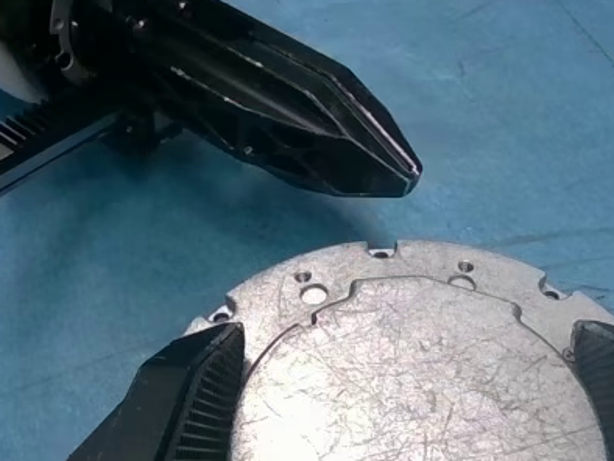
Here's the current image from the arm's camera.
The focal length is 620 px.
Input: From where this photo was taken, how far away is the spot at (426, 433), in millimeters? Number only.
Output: 86
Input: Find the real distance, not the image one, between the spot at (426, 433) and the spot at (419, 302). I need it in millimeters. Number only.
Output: 25
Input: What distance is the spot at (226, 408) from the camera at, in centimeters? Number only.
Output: 8.8
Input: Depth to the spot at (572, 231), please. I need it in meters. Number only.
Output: 0.159
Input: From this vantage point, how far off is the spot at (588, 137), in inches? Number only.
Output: 7.3
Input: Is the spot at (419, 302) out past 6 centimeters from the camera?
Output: Yes
